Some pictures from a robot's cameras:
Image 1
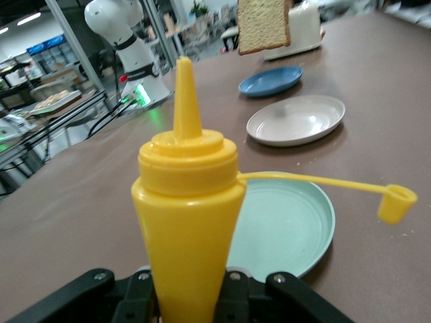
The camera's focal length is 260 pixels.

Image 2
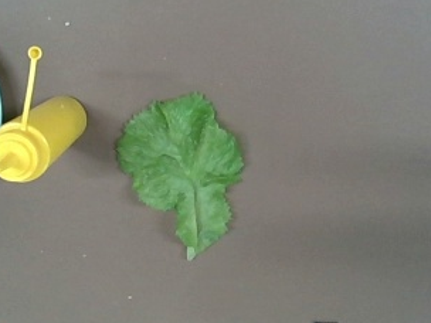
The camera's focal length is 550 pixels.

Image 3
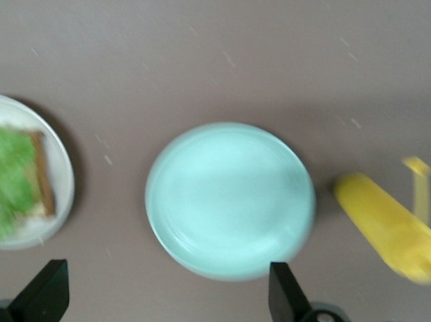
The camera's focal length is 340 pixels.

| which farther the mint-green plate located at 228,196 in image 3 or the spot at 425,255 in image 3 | The mint-green plate located at 228,196 in image 3. |
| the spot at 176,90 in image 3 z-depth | 40.2 centimeters. |
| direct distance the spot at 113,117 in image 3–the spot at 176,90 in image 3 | 8.5 centimeters. |
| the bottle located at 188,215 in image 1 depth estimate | 8.4 centimeters. |
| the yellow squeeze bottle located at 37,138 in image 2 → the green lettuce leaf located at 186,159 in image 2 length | 17.4 centimeters. |
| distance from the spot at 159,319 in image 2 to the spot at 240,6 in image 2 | 34.3 centimeters. |
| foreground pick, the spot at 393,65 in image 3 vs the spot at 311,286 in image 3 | The spot at 393,65 in image 3. |
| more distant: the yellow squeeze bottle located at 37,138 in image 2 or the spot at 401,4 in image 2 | The spot at 401,4 in image 2. |
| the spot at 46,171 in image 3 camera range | 42.4 centimeters. |
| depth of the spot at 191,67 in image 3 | 39.4 centimeters. |
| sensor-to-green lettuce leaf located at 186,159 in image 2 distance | 54.7 centimeters. |
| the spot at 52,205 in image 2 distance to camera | 57.0 centimeters. |
